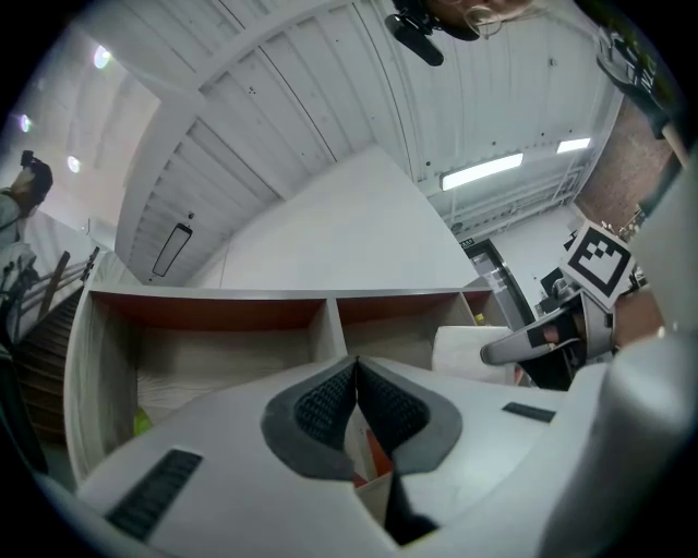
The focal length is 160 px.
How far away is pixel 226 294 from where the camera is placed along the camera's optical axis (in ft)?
0.467

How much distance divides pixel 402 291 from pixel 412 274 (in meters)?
0.488

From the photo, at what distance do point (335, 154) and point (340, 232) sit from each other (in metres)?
0.979

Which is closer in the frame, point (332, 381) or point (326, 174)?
point (332, 381)

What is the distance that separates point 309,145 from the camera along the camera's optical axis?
122.6 centimetres

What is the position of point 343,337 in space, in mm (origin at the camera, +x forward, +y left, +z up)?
(171, 9, -65)

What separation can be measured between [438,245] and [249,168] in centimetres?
173.1

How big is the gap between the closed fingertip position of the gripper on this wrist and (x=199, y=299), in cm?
16.4

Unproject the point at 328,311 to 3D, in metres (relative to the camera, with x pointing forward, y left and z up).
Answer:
(0.182, 0.026, -0.038)

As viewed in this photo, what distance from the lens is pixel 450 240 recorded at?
0.691m

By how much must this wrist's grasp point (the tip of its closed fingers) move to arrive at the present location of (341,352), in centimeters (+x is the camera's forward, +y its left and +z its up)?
(5.1, 1.8, -2.4)

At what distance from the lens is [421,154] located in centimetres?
147.1

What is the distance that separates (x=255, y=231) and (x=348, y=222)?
3.512ft

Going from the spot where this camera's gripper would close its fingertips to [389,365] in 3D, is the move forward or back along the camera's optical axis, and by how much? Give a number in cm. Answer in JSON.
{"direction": "back", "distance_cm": 2.0}

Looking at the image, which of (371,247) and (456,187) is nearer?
(371,247)

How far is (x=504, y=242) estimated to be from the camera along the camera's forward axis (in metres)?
2.736

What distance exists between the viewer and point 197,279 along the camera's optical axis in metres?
1.818

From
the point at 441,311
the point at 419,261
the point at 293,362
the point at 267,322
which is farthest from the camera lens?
the point at 419,261

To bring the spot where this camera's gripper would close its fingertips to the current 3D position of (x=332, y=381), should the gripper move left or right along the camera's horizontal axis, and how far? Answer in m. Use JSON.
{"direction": "left", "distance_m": 0.018}

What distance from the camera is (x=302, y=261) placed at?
1.025 m

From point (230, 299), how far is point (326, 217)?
41.60 inches

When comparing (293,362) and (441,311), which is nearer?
(293,362)

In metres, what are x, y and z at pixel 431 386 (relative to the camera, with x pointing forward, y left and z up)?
(0.063, -0.036, -0.050)

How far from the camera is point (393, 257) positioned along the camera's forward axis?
0.773 m

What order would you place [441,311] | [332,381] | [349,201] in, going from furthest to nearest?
1. [349,201]
2. [441,311]
3. [332,381]

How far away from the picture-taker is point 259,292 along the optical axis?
15.9 centimetres

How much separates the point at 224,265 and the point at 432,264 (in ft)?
6.417
